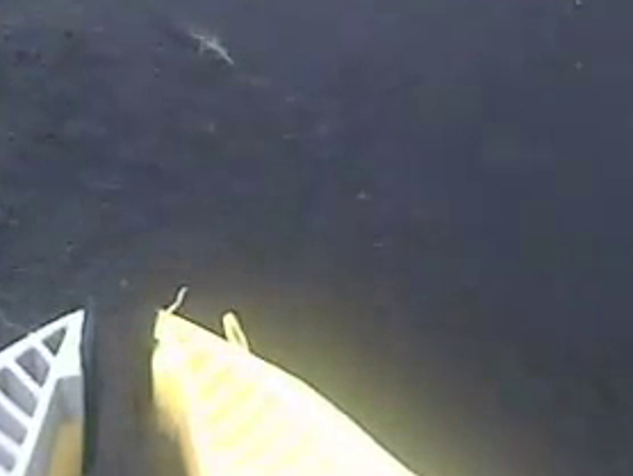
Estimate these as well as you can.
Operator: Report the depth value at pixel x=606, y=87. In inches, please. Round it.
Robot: About 13 in
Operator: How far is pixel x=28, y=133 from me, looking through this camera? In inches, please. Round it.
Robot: About 10 in
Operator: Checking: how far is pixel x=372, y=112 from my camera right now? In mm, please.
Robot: About 293 mm
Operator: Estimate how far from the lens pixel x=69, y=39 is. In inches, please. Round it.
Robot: About 10 in
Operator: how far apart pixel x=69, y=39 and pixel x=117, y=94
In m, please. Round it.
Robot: About 0.02 m
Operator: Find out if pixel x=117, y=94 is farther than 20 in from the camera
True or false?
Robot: False
